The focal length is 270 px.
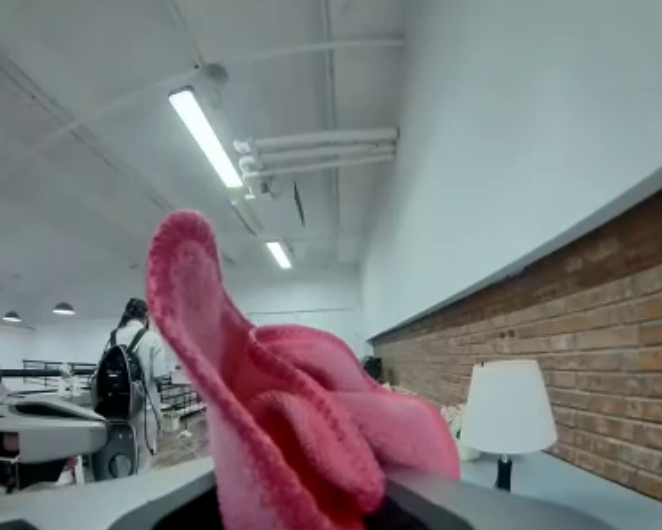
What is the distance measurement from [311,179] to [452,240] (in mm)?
2138

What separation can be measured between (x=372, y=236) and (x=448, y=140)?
2.33 metres

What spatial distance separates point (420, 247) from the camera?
173.3cm

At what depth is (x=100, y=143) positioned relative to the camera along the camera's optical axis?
2.08 meters

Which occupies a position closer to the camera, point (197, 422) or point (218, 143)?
point (218, 143)

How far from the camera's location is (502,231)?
0.86 m

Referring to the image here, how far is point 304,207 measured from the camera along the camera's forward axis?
360.8cm

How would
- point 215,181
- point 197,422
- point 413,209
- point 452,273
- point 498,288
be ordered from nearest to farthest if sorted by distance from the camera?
point 498,288 < point 452,273 < point 413,209 < point 215,181 < point 197,422

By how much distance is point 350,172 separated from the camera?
2868mm

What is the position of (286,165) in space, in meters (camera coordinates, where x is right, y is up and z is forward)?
(-0.370, 0.869, 2.279)

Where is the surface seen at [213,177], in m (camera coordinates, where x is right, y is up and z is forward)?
(-1.354, 1.065, 2.973)

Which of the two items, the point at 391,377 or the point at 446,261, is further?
the point at 391,377

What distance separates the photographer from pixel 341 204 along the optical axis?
3.44 meters

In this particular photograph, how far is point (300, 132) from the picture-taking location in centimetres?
250.1

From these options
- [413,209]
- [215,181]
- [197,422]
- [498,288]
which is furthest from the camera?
[197,422]

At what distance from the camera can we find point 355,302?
4.96 meters

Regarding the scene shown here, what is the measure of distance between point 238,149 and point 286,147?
14.93 inches

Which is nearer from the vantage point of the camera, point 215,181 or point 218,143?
point 218,143

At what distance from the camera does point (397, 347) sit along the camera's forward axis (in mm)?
2932

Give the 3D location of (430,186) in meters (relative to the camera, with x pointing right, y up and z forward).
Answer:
(0.559, 0.448, 1.487)

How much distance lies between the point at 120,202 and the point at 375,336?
13.039 feet

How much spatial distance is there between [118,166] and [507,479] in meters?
3.73

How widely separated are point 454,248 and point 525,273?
381 mm
